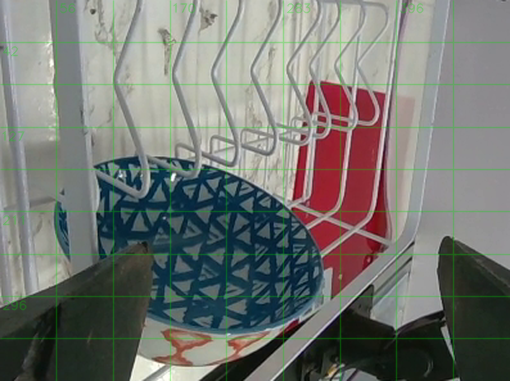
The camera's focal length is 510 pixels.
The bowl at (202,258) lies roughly 5 inches from the fingertips.
